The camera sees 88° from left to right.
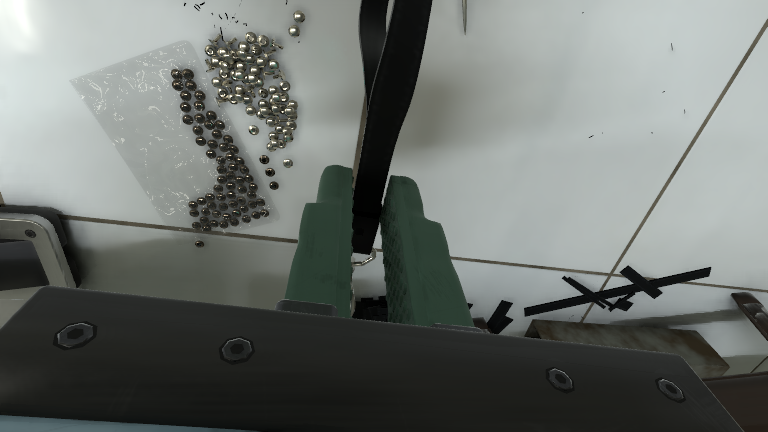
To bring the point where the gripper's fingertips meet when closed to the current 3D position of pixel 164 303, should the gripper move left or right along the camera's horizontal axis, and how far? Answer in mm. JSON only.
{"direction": "left", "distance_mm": 27}

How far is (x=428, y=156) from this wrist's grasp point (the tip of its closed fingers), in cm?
21.1

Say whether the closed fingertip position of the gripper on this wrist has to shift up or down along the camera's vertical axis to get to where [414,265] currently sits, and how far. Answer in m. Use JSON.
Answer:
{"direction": "down", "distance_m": 0.021}

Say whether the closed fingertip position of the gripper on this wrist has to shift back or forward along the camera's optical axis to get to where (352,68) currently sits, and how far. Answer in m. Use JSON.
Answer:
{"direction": "forward", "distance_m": 0.157}

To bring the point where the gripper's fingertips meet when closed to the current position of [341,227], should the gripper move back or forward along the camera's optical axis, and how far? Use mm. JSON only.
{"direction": "back", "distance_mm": 41}

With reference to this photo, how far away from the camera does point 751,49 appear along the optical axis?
32.4 cm

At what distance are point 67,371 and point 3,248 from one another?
405mm

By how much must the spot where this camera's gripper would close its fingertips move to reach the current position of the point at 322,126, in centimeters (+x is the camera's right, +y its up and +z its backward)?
(-4.4, 6.6, -18.0)

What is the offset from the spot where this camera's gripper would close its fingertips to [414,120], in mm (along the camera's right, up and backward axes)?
(32, 71, -183)

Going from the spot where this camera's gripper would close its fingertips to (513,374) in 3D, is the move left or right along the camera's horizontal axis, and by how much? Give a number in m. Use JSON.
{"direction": "right", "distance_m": 0.027}

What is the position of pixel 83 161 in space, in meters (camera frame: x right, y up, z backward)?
(-0.251, 0.045, -0.335)

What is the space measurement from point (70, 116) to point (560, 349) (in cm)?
38.3

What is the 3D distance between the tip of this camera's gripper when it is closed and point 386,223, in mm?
20

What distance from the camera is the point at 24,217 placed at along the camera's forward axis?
0.336m

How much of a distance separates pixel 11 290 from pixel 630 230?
60.4 cm

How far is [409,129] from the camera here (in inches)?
13.36

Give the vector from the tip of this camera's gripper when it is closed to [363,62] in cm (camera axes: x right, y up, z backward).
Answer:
(-0.1, 5.0, -0.1)

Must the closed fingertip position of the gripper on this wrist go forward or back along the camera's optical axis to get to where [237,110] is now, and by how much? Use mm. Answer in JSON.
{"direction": "forward", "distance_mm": 169}

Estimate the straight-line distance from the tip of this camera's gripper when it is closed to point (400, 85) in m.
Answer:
0.042

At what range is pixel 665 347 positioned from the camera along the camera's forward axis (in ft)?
1.550
